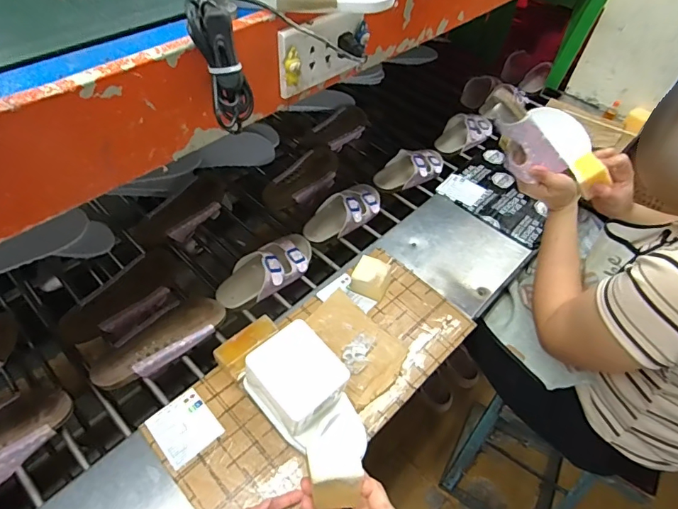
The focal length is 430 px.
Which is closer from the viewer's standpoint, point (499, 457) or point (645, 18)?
point (645, 18)

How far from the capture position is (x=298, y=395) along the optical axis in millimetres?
549

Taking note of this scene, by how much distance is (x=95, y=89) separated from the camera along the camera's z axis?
0.33 metres

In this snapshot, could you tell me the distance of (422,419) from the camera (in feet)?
4.67

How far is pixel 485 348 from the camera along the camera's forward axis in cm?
88.1

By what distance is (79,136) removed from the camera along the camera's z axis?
34.1cm

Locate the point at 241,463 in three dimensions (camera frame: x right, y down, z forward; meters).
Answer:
(-0.132, 0.284, 0.585)

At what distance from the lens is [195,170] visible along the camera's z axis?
101.7 cm

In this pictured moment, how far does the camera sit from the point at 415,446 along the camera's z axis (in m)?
1.38

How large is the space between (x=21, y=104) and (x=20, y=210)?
0.09m

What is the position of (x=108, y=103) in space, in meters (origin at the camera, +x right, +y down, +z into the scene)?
(-0.179, -0.117, 0.341)

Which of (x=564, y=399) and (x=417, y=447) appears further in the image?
(x=417, y=447)

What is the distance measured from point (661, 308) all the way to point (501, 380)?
0.41 m

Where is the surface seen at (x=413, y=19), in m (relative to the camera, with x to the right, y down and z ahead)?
(0.099, -0.313, 0.581)

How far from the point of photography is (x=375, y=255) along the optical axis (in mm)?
845

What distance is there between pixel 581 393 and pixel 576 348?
156mm

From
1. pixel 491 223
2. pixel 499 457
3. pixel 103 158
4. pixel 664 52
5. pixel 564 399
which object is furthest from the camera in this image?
pixel 499 457

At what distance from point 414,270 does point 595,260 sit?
0.30m

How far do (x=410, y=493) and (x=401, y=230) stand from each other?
2.875 ft

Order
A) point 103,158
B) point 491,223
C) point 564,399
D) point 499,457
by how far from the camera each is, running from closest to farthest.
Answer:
point 103,158 < point 564,399 < point 491,223 < point 499,457

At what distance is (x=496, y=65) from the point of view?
4.884 feet

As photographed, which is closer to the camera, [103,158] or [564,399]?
[103,158]

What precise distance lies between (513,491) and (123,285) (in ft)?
4.11
